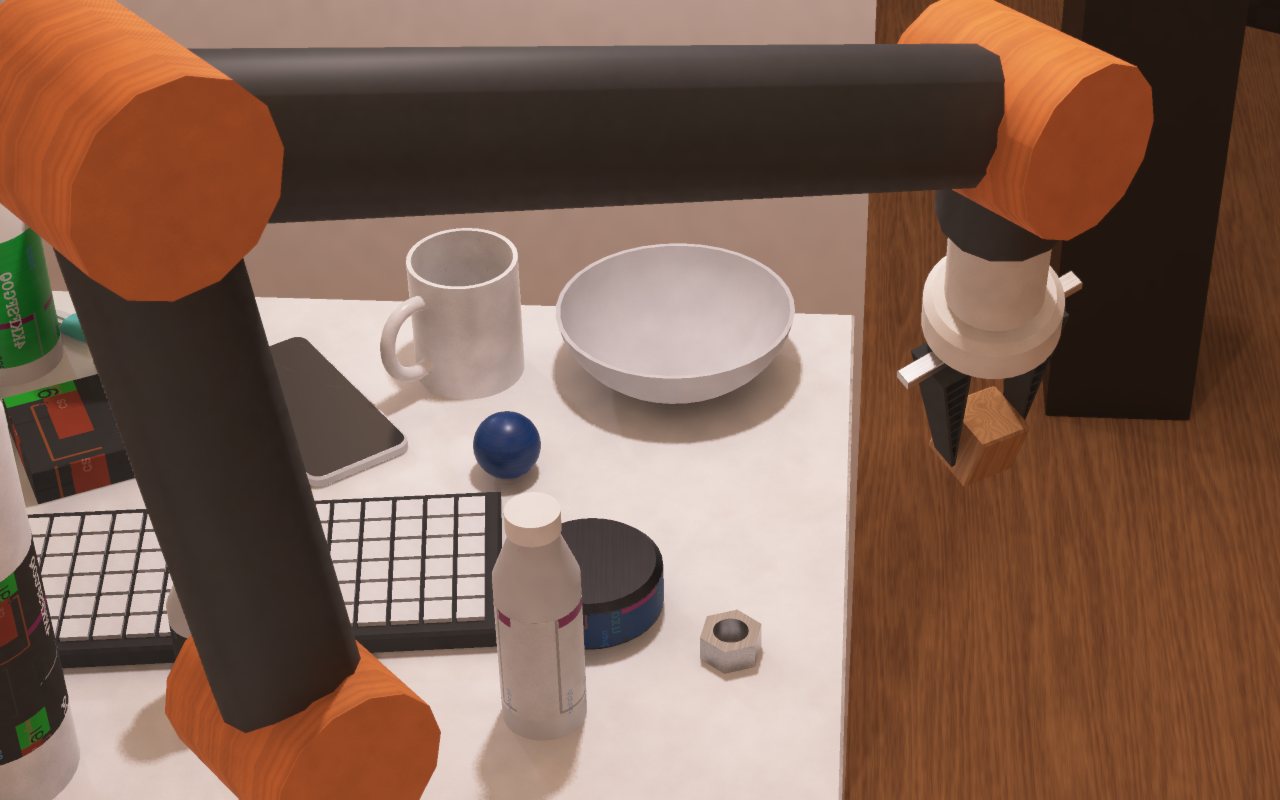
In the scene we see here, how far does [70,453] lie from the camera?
150.1 cm

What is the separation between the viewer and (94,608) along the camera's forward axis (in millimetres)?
1399

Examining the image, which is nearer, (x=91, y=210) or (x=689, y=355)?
(x=91, y=210)

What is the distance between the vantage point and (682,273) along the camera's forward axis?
5.378 ft

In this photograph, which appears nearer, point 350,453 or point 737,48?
point 737,48

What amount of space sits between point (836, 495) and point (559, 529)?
0.936 ft

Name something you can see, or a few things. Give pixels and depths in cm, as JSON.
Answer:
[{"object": "ball", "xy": [506, 445], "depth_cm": 148.2}, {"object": "phone", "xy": [331, 415], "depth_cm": 155.5}]

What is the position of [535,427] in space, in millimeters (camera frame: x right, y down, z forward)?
(-66, 17, 1501)

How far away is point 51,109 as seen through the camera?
82.5 centimetres

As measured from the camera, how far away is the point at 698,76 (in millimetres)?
979

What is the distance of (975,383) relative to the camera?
2.96 meters

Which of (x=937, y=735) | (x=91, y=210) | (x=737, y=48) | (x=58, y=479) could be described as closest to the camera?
(x=91, y=210)

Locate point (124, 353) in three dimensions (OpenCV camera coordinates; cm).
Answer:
(-19.3, -1.7, 89.6)

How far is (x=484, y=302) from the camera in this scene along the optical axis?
153.8cm

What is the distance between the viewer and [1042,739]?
2.46 metres

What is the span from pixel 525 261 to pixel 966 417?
2.540 ft

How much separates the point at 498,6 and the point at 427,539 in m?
0.60

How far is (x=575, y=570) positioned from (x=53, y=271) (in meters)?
0.96
